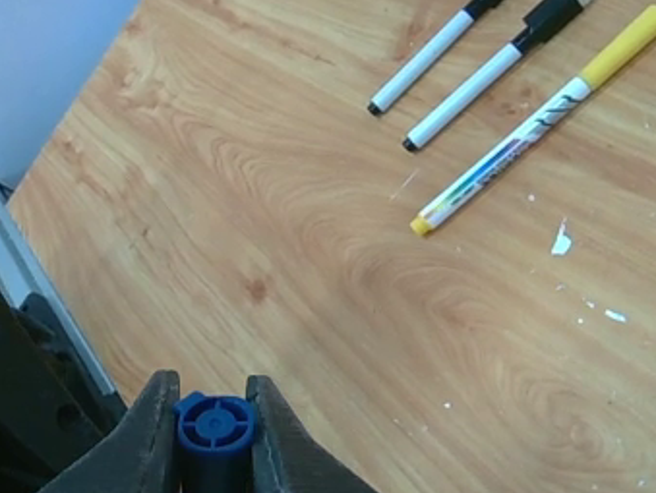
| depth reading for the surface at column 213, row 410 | 0.120m |
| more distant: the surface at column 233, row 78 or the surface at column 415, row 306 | The surface at column 233, row 78 |
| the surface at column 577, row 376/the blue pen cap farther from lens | The surface at column 577, row 376 |
